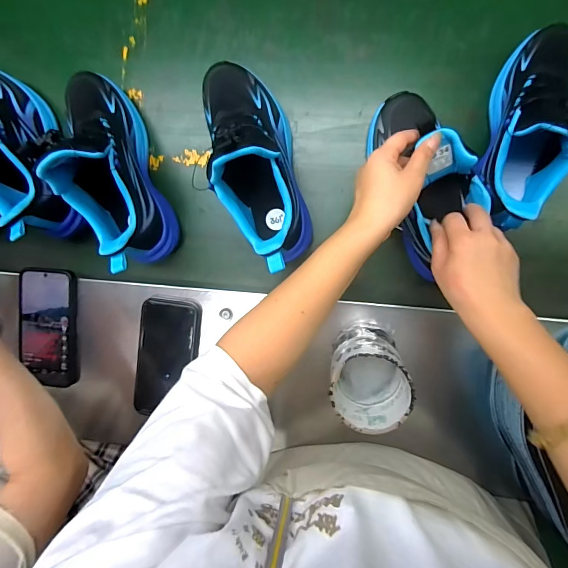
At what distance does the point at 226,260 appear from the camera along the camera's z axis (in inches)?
20.50

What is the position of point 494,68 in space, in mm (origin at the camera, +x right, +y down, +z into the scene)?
(263, -270, 428)

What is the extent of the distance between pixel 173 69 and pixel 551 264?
56.8 cm

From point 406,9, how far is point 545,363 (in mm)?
448

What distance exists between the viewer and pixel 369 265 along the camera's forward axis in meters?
0.525

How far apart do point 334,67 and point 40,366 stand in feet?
1.928

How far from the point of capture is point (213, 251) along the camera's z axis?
0.520 m

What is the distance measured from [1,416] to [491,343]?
496 mm

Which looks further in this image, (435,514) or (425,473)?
(425,473)

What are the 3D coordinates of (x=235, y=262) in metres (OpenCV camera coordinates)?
(-0.069, -0.032, 0.520)

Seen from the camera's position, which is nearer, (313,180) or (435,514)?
(435,514)

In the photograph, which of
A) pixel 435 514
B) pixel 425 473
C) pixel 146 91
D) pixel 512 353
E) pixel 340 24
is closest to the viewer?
pixel 435 514

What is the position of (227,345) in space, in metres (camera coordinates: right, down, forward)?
(-0.047, 0.051, 0.308)

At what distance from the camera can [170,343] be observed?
0.511 meters

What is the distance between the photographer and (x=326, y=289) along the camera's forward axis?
31.4 cm

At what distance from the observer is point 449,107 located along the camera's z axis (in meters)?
0.445

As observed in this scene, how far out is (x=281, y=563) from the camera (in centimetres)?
20.9

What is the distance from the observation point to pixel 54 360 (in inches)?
20.79

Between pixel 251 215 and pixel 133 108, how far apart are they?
0.227 meters

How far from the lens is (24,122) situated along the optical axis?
0.478 meters

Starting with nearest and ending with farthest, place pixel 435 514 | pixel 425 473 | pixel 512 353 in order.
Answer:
pixel 435 514, pixel 512 353, pixel 425 473

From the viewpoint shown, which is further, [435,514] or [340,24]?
[340,24]

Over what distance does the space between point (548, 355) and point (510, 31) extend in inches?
16.06
